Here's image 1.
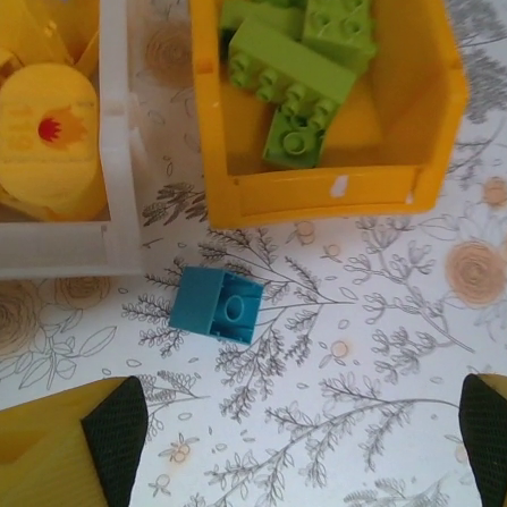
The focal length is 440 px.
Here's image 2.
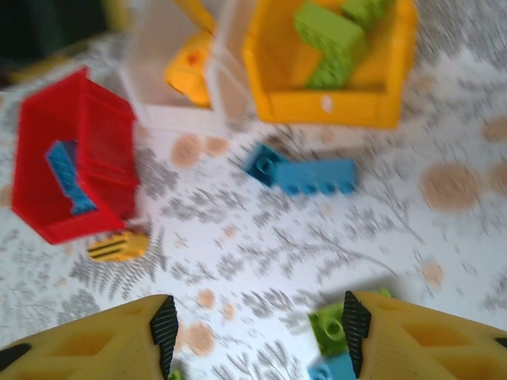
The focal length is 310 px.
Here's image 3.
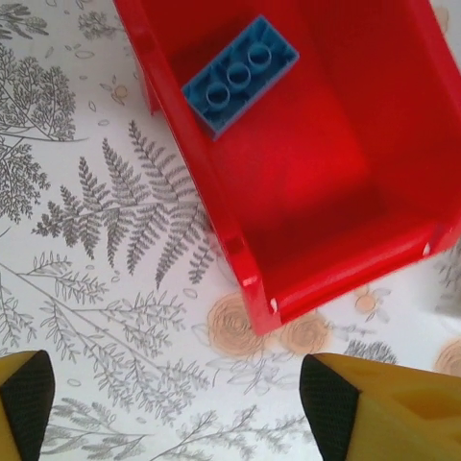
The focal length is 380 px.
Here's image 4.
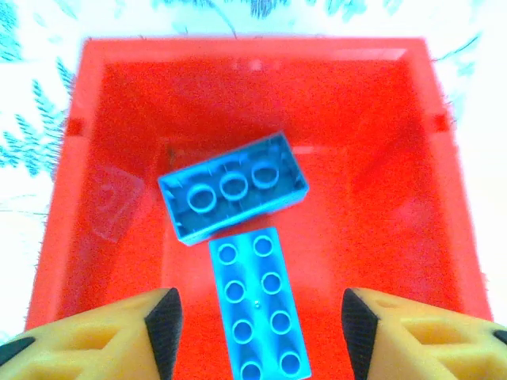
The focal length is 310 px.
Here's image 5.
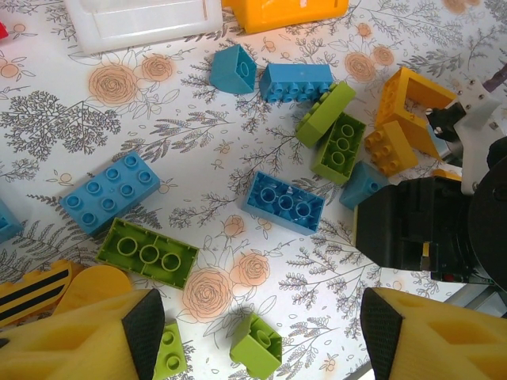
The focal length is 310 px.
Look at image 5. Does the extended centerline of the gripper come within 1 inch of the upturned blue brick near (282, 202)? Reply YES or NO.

NO

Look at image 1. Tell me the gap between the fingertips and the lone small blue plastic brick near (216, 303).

Approx. 4.6 inches

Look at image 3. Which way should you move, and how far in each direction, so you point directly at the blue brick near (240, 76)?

Right 1.2 inches and up 2.3 inches

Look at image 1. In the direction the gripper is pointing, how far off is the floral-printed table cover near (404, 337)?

Approx. 5.1 inches

